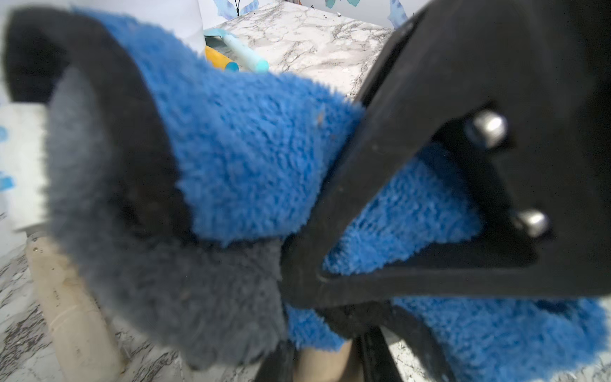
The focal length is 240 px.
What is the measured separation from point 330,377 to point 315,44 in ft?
1.649

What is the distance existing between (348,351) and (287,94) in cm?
7.0

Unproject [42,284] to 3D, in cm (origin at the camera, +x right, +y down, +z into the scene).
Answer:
(-19.9, 6.7, 19.5)

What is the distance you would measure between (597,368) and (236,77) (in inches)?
10.55

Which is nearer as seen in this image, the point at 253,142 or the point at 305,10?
the point at 253,142

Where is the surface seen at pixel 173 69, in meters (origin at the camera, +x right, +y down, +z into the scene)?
(-0.026, -0.022, 0.048)

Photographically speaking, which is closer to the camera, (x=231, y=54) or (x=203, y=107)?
(x=203, y=107)

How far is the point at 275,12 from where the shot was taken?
0.566 metres

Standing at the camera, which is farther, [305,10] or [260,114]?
[305,10]

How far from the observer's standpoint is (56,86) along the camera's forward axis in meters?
0.049

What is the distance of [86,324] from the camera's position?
0.580 ft

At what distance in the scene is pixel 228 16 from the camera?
0.553m

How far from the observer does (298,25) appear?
1.681ft

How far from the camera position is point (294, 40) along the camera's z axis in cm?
46.7

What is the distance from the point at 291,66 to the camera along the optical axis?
0.406m

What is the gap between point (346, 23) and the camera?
1.712 ft

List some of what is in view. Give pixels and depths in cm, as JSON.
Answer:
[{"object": "blue terry rag", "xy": [251, 153], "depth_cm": 4.8}]

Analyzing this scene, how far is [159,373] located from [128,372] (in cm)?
2.0
